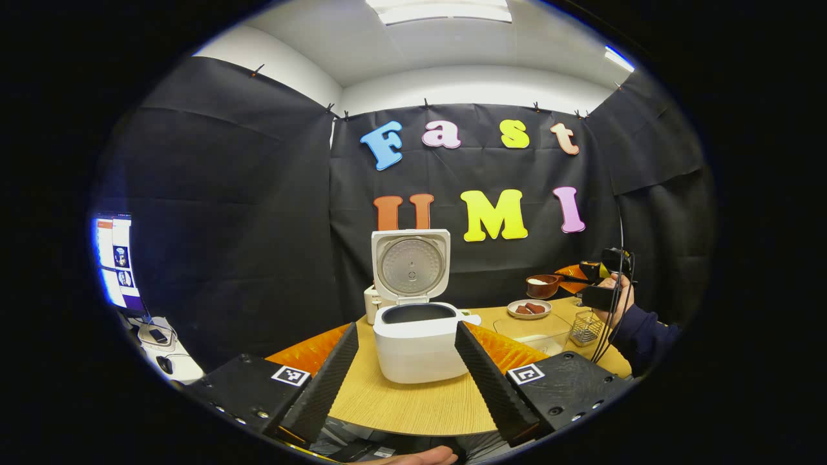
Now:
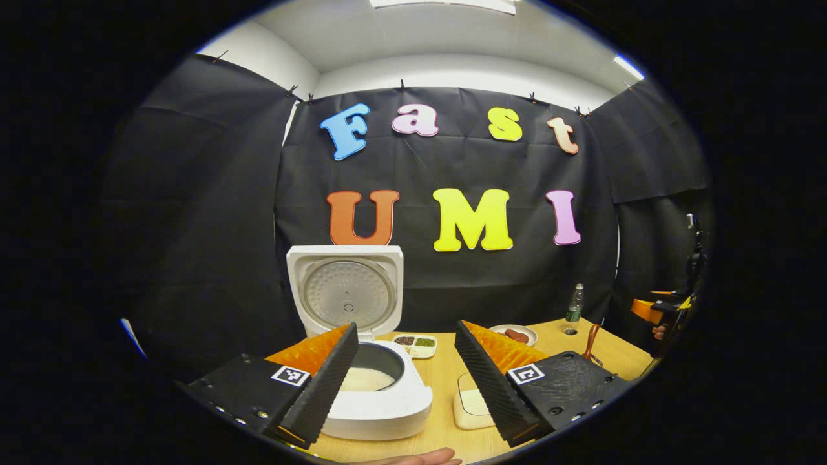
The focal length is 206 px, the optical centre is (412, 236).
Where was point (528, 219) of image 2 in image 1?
[539, 213]
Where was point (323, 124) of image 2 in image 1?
[363, 139]
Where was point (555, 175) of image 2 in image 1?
[560, 174]
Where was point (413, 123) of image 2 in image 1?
[440, 137]
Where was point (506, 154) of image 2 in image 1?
[517, 160]
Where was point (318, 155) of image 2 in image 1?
[361, 166]
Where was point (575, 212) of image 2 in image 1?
[578, 205]
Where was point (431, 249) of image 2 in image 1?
[462, 240]
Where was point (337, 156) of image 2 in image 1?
[379, 167]
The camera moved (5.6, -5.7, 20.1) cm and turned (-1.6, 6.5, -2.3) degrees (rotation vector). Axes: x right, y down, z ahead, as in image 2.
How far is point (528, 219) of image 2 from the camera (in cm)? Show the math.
Match in image 1: (539, 213)
Lens distortion: too large to triangulate
Depth ≈ 79.5 cm
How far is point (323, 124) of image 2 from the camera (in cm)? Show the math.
Match in image 1: (363, 139)
Lens distortion: too large to triangulate
Depth ≈ 83.3 cm
